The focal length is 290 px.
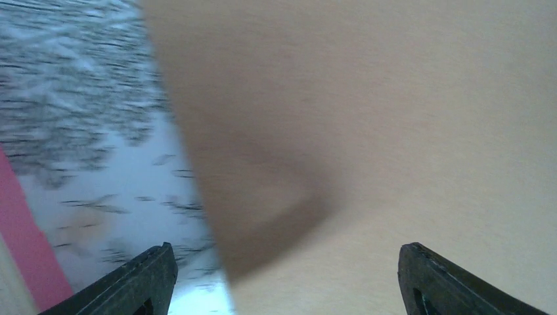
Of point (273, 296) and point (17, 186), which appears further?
point (273, 296)

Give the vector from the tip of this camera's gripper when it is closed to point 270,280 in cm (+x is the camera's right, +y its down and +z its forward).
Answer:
(-0.5, 1.5, 1.7)

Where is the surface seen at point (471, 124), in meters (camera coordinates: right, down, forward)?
(0.103, -0.017, 0.151)

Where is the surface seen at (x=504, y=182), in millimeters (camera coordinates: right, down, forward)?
(130, 15, 163)

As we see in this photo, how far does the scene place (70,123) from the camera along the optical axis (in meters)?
0.09

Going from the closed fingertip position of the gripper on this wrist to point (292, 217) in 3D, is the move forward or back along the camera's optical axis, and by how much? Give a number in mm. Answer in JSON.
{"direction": "forward", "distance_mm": 20}

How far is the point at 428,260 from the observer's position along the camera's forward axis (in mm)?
74

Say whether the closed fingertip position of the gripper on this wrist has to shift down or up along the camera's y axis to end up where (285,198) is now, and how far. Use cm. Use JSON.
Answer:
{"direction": "up", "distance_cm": 1.8}

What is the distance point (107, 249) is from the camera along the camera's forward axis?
0.09 m

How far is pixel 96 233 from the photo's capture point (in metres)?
0.09

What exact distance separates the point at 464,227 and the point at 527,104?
87 millimetres

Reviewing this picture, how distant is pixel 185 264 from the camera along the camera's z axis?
0.10 m

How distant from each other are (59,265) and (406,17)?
16.9 cm

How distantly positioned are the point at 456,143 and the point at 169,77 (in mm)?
142

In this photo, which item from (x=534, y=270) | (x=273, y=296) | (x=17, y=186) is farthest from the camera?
(x=534, y=270)

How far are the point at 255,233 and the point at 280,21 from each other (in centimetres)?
8.3

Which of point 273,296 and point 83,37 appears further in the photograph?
point 273,296

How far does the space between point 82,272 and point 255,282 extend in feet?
0.19

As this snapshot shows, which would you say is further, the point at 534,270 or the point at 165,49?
the point at 534,270

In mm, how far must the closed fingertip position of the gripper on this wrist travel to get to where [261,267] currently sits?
20

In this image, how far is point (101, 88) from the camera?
0.09 metres

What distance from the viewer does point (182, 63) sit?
0.10 m

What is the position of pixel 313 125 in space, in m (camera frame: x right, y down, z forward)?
(0.014, -0.013, 0.117)

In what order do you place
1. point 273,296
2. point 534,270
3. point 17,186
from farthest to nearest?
1. point 534,270
2. point 273,296
3. point 17,186

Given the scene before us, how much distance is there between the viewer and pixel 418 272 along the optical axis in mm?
78

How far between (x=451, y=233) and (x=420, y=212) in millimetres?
26

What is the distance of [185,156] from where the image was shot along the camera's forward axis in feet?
0.33
